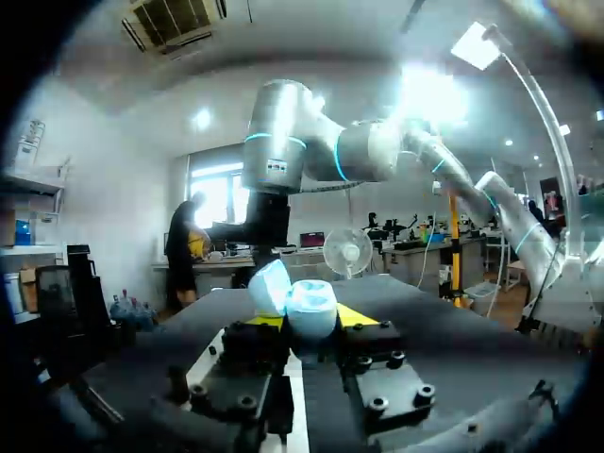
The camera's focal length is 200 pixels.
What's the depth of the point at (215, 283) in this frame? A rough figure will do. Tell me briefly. 8 ft, roughly.
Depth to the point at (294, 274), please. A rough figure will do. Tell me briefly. Estimated at 7 ft.
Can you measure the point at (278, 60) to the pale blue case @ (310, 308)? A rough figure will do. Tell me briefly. roughly 7 ft
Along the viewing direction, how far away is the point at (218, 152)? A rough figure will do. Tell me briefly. About 9 ft.
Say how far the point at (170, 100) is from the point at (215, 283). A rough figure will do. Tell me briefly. 8 ft or so.
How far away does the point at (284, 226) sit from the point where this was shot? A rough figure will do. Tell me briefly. Looks like 1 ft.
